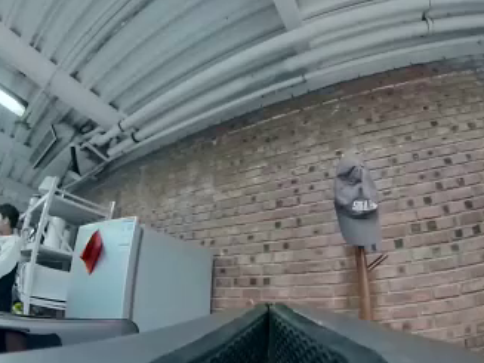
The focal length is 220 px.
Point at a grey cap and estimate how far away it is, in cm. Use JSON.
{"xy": [354, 188], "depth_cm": 61.4}
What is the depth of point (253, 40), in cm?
144.7
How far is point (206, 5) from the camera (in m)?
1.203
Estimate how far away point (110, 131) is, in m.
1.737
